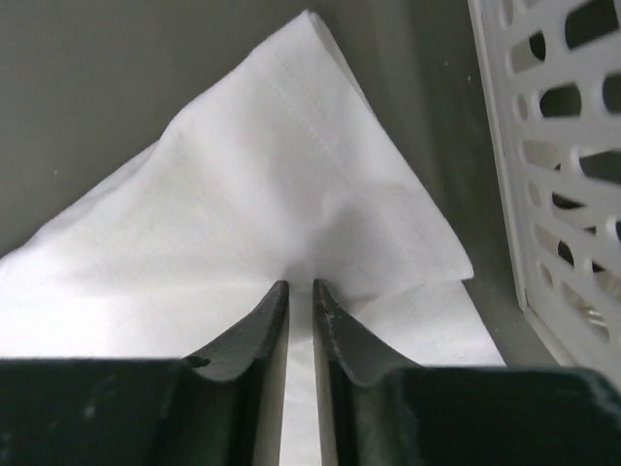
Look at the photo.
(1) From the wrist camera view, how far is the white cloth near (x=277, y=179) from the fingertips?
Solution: Looks like 1.7 inches.
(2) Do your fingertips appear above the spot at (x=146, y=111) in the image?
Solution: No.
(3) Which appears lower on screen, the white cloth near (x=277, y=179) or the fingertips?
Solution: The fingertips are lower in the frame.
